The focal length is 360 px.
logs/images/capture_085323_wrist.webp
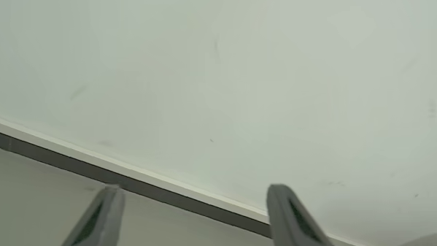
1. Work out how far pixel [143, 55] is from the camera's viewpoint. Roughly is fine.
About 65 cm from the camera.
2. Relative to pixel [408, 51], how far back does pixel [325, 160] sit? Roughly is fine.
Roughly 11 cm.
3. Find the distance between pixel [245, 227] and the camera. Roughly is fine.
The depth is 86 cm.
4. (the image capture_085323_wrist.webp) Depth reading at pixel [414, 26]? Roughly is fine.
Looks like 64 cm.
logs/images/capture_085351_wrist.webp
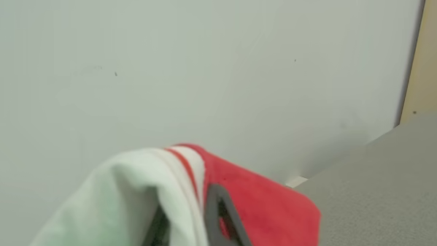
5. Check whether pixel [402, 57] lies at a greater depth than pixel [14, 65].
yep
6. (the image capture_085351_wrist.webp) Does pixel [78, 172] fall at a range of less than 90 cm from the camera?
yep
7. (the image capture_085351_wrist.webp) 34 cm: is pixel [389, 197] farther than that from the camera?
yep
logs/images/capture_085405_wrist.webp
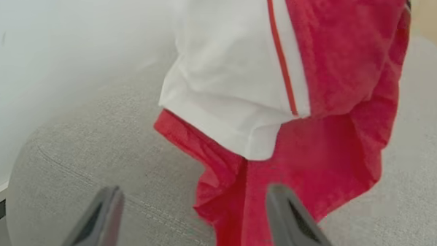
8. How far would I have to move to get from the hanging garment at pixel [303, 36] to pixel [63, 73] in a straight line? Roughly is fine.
Looks like 63 cm.
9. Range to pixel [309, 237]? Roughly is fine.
Looks like 9 cm.
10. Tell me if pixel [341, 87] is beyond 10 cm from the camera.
yep
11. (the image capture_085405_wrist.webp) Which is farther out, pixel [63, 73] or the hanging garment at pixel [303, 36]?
That's pixel [63, 73].
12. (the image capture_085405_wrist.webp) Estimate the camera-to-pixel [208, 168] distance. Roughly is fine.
It's about 30 cm away.
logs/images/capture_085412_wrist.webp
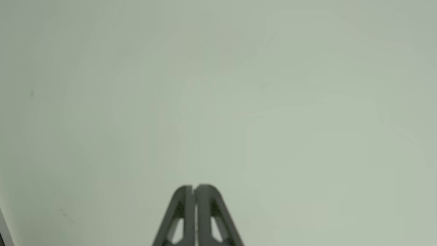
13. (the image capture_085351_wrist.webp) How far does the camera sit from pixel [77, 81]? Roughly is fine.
It's roughly 60 cm from the lens.
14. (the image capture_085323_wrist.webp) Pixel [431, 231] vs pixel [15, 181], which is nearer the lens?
Pixel [15, 181] is closer.
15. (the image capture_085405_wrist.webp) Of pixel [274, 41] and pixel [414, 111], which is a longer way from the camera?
Pixel [414, 111], I'd say.
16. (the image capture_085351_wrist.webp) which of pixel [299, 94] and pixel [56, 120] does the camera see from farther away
I think pixel [299, 94].
